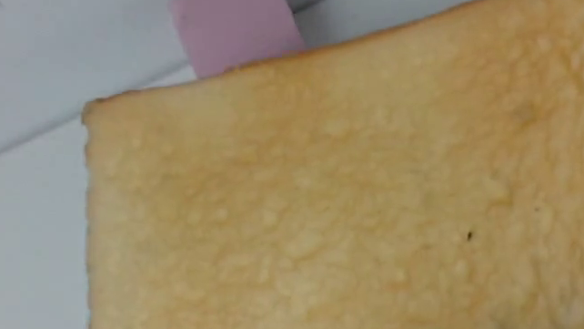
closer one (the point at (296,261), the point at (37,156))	the point at (296,261)
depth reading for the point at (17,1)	25.4cm
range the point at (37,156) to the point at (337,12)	12.3cm
